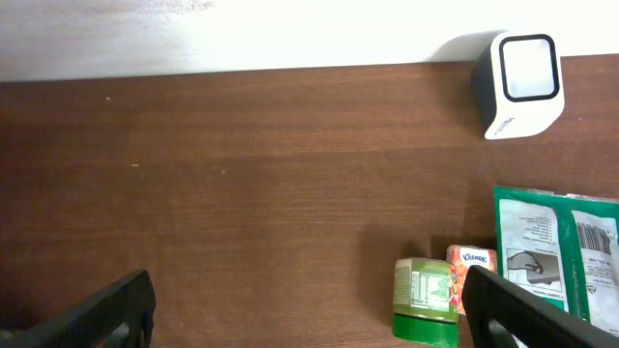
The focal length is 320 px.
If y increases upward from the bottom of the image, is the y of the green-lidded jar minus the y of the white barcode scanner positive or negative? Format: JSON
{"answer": "negative"}

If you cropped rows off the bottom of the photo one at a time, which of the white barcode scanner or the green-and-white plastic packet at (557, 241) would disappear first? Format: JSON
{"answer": "the green-and-white plastic packet"}

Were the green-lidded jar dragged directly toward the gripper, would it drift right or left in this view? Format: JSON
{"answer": "left"}

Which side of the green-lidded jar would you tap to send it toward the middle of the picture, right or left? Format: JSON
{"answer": "right"}

